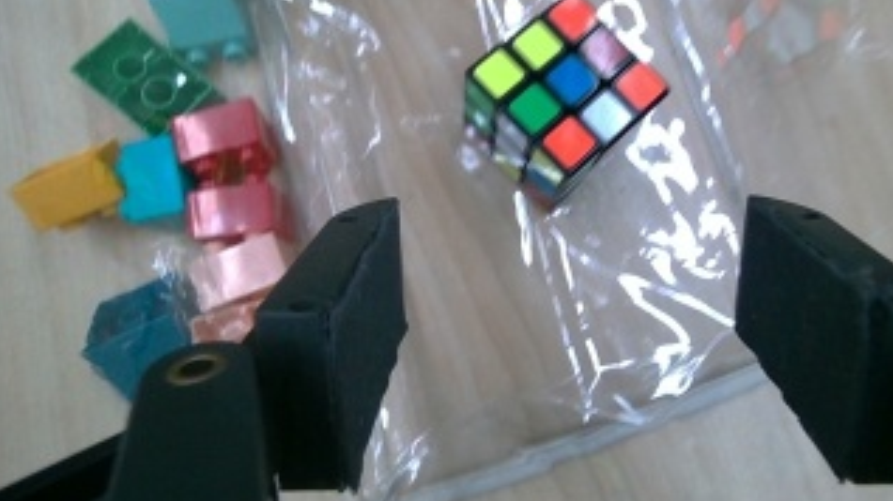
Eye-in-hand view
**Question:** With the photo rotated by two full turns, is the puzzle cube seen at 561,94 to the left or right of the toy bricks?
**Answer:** right

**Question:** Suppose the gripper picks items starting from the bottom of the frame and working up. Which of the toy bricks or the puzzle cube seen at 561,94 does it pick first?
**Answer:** the toy bricks

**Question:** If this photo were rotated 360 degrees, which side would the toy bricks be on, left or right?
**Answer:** left

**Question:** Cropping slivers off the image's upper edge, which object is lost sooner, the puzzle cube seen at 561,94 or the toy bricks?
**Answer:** the puzzle cube

